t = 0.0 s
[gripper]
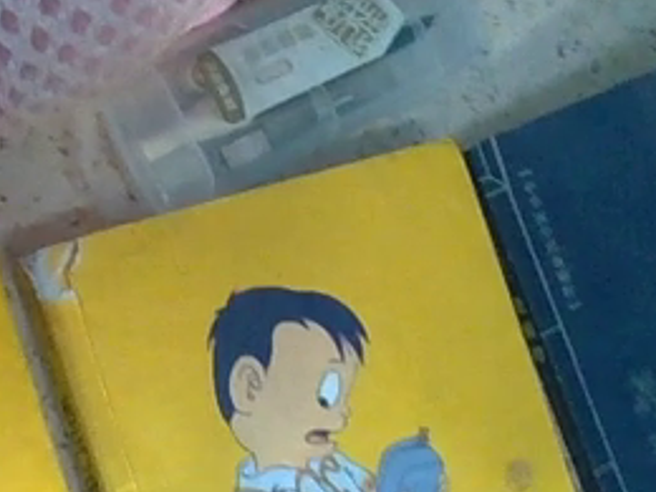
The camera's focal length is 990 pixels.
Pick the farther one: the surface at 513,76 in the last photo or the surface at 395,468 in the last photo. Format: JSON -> {"estimate": "surface at 513,76 in the last photo"}
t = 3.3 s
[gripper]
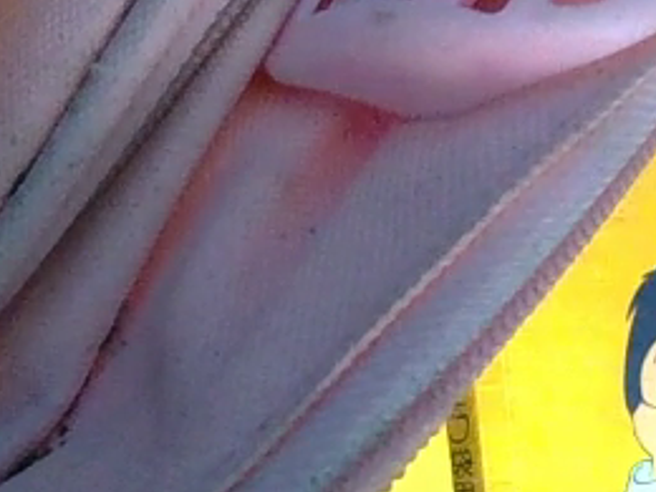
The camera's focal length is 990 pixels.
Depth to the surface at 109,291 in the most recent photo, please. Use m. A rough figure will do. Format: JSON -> {"estimate_m": 0.10}
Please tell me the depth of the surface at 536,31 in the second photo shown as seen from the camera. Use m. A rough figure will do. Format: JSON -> {"estimate_m": 0.09}
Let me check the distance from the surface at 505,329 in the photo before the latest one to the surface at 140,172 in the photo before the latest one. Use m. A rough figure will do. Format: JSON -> {"estimate_m": 0.12}
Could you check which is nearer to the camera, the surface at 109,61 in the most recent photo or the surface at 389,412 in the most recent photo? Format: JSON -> {"estimate": "surface at 389,412 in the most recent photo"}
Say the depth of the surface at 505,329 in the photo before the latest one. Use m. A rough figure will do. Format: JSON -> {"estimate_m": 0.32}
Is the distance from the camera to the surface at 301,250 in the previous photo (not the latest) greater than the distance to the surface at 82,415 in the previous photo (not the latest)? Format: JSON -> {"estimate": true}
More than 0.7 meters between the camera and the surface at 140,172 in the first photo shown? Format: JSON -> {"estimate": false}
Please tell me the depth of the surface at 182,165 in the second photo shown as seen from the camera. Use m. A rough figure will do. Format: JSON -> {"estimate_m": 0.10}
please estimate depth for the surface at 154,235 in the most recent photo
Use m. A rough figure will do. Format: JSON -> {"estimate_m": 0.10}
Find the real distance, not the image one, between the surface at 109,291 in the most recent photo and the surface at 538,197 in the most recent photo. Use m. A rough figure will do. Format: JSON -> {"estimate_m": 0.04}
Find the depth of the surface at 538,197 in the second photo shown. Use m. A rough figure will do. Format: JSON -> {"estimate_m": 0.09}
